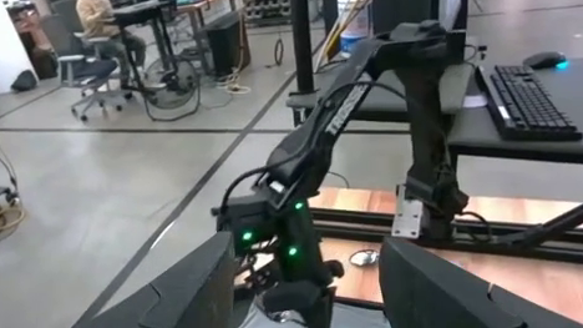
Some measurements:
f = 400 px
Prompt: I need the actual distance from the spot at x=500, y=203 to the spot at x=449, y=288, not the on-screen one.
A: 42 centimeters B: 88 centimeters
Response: B

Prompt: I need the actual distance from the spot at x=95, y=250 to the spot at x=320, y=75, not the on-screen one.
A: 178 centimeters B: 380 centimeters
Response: A

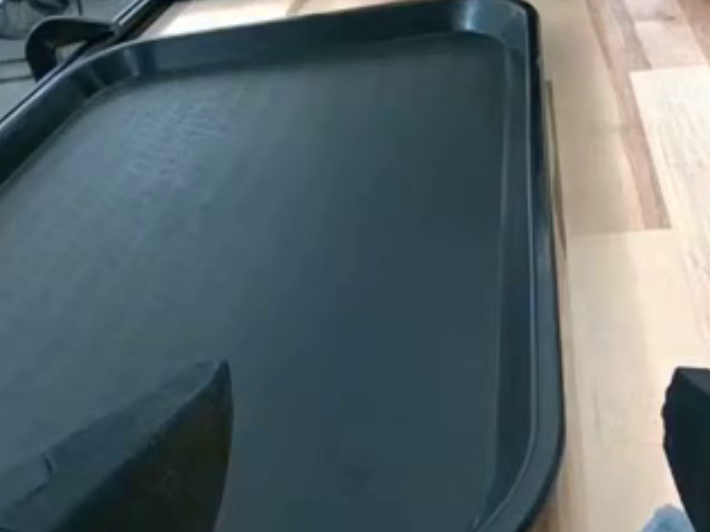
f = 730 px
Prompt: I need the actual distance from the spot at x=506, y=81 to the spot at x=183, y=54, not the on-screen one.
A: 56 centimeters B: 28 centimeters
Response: B

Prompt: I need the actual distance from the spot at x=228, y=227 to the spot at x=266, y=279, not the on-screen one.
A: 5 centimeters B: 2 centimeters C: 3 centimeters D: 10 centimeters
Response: A

